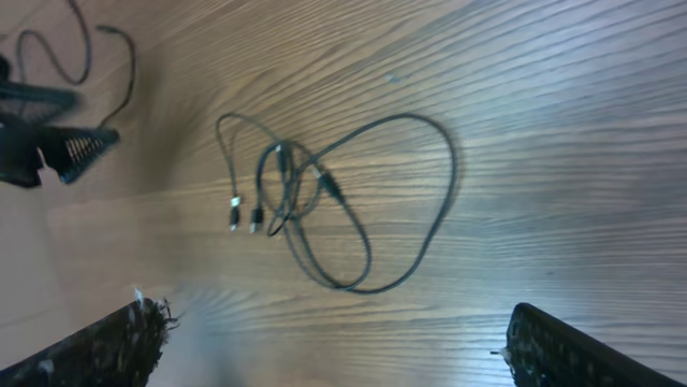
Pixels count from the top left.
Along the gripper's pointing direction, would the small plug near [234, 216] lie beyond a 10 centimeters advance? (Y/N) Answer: Y
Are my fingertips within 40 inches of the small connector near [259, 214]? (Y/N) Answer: Y
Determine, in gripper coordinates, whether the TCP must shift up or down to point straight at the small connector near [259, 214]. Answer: down
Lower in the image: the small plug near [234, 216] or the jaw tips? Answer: the jaw tips
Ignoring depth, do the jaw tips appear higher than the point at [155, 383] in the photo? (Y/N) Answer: Y
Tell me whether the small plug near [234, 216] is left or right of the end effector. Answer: left
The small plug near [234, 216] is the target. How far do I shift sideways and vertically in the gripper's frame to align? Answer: left by 14.9 centimeters, down by 15.9 centimeters
